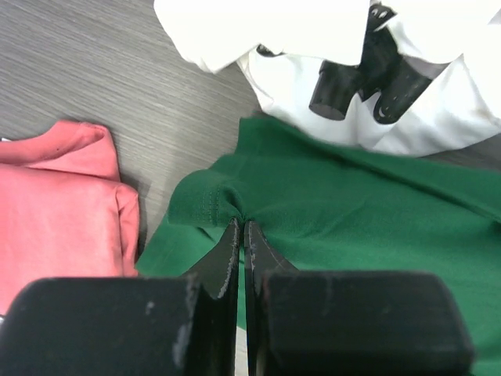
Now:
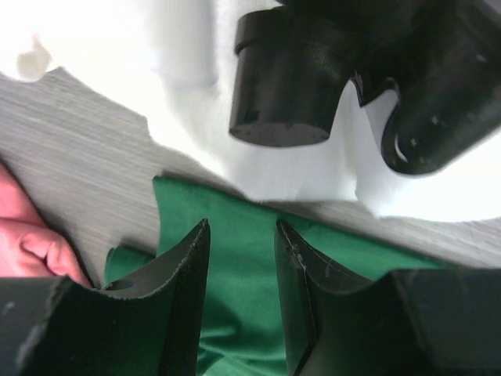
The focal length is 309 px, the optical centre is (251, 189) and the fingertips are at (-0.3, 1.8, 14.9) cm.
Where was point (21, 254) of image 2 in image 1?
[114, 201]
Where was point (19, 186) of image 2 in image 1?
[116, 153]
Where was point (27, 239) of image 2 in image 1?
[120, 189]
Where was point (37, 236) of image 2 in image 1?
[126, 188]
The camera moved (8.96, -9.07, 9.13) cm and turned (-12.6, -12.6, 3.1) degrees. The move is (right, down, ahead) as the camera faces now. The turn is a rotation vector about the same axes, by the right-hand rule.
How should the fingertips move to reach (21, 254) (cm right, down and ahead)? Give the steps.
In image 1: (114, 201)
Lens distortion: small
Corrected for the turn = (114, 201) rotated by (12.6, 12.6, -3.1) degrees = (187, 139)
Parallax in x = 187 - 21 = 166 px
Pixels from centre = 187 - 251 = -64 px
Depth = (focal length · move right - pixels from centre · move ahead) / parallax = (309 · 8.96 - (-64) · 9.13) / 166 = (2768.64 - (-584.32)) / 166 = 3352.96 / 166 = 20.2 cm
Right of the camera ≈ -15.3 cm
Down from the camera ≈ 4.3 cm
Offset = (right, down, depth) - fingertips = (-15.3, 4.3, 20.2) - (-0.3, 1.8, 14.9) = (-15.0, 2.5, 5.3) cm
Is that point where the fingertips would close? no
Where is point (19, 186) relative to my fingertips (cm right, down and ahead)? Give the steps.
In image 1: (116, 153)
Lens distortion: small
Corrected for the turn = (116, 153) rotated by (12.6, 12.6, -3.1) degrees = (183, 92)
Parallax in x = 183 - 19 = 164 px
Pixels from centre = 183 - 251 = -68 px
Depth = (focal length · move right - pixels from centre · move ahead) / parallax = (309 · 8.96 - (-68) · 9.13) / 164 = (2768.64 - (-620.84)) / 164 = 3389.48 / 164 = 20.7 cm
Right of the camera ≈ -15.8 cm
Down from the camera ≈ -0.2 cm
Offset = (right, down, depth) - fingertips = (-15.8, -0.2, 20.7) - (-0.3, 1.8, 14.9) = (-15.5, -2.0, 5.8) cm
Is that point where the fingertips would close? no
